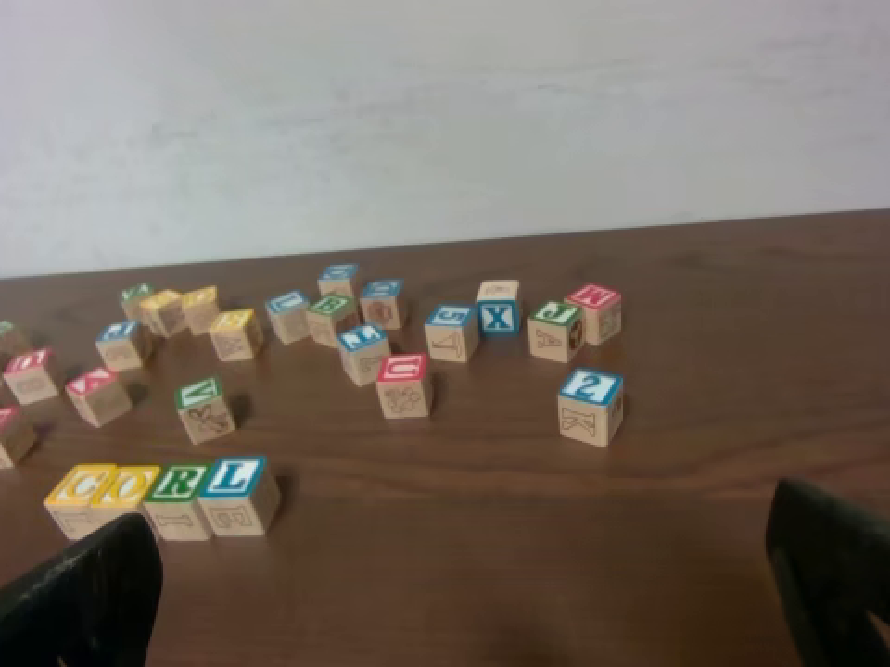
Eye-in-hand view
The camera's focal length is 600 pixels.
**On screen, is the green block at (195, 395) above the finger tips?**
Yes

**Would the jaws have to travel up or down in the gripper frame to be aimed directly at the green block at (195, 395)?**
Down

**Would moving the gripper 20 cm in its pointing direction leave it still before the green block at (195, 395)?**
Yes

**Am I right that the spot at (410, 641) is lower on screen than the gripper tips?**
Yes

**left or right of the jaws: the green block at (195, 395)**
Left

